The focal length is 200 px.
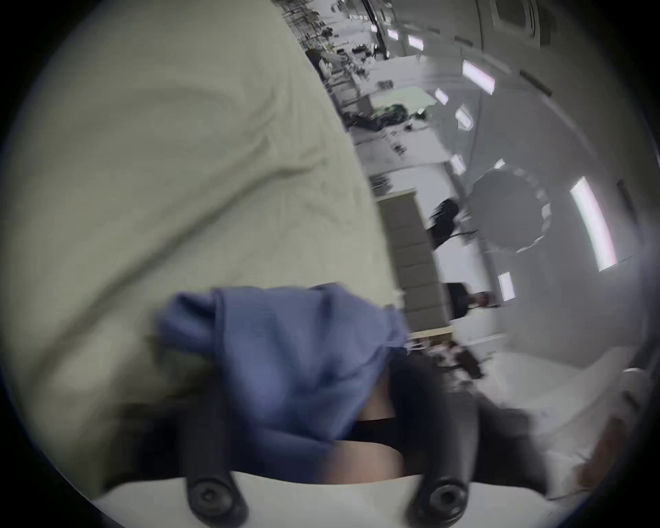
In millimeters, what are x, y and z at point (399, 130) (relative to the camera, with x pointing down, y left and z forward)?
(-1868, -956, 2178)

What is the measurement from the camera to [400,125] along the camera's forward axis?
2117 millimetres

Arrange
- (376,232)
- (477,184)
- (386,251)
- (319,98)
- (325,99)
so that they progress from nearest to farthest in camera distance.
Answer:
1. (319,98)
2. (325,99)
3. (376,232)
4. (386,251)
5. (477,184)

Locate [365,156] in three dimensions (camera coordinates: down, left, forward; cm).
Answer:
(-197.3, -65.0, 317.0)

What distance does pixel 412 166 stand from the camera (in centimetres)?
272.0

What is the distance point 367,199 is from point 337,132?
1.235 ft

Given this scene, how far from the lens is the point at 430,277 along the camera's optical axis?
128.3cm

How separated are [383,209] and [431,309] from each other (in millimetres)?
898

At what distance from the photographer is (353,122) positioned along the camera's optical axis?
88.67 inches

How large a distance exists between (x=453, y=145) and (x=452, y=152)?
0.383 meters

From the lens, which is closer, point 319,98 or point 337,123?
point 319,98

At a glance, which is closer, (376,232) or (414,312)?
(376,232)

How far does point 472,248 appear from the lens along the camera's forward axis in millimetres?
5764

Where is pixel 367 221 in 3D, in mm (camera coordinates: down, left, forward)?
(-167, -144, 723)

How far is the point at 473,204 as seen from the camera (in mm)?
1500

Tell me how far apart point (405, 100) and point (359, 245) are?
4.312m

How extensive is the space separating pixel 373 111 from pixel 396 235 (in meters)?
2.129

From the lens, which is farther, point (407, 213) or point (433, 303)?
point (407, 213)

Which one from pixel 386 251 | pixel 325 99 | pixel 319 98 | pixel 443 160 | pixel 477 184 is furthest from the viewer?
pixel 443 160

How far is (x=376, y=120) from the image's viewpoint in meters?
2.222

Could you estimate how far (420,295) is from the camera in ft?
4.207

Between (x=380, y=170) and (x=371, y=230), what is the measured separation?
2660 millimetres

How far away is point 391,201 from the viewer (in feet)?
5.160
